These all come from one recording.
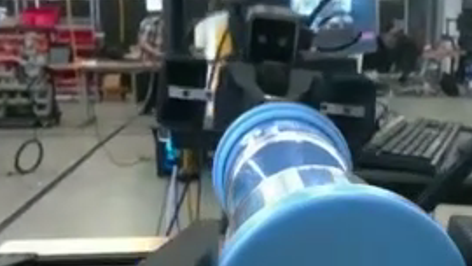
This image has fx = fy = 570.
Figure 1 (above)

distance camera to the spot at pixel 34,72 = 5.4 metres
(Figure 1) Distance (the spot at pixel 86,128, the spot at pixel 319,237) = 6.0 metres
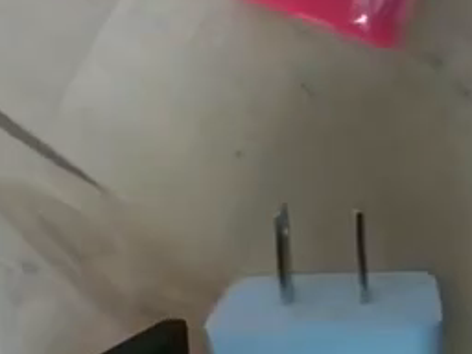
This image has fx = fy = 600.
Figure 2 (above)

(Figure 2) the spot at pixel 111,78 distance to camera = 0.1 metres
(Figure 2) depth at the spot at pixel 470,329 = 0.1 metres
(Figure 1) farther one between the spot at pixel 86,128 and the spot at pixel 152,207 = the spot at pixel 86,128
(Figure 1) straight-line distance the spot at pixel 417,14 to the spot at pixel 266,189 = 5.3 metres
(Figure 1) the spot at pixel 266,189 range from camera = 0.1 metres
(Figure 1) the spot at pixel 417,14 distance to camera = 5.0 metres
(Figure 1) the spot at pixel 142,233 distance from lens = 3.3 metres
